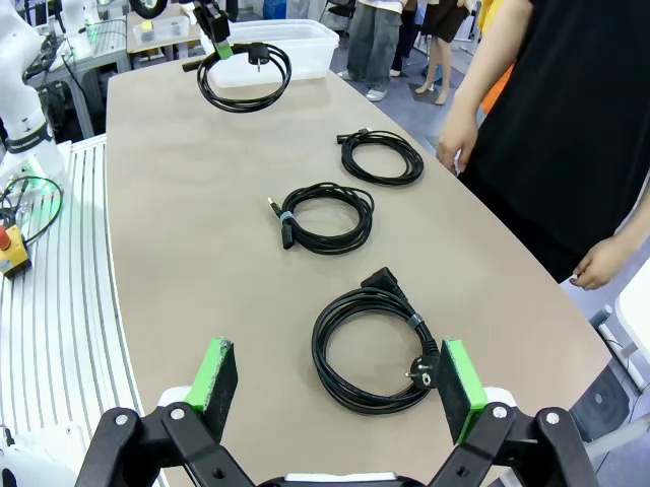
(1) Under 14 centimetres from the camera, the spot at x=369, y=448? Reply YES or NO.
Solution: NO
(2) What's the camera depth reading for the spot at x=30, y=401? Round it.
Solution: about 43 centimetres
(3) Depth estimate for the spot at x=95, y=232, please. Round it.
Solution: about 67 centimetres
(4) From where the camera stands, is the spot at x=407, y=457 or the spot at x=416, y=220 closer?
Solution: the spot at x=407, y=457
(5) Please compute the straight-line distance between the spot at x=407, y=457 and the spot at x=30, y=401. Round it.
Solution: about 58 centimetres
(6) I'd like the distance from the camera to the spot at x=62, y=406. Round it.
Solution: about 44 centimetres
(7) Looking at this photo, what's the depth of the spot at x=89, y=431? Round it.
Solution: about 42 centimetres
